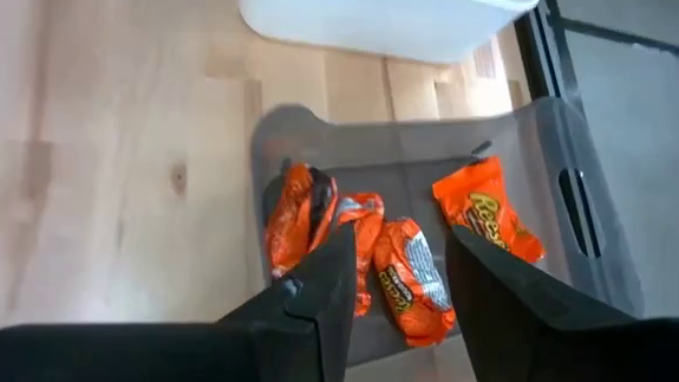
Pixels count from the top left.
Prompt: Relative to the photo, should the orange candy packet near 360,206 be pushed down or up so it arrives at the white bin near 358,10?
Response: up

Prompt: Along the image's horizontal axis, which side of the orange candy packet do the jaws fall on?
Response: right

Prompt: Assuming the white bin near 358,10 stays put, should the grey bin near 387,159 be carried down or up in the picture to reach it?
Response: up

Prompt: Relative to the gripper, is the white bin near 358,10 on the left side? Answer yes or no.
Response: yes

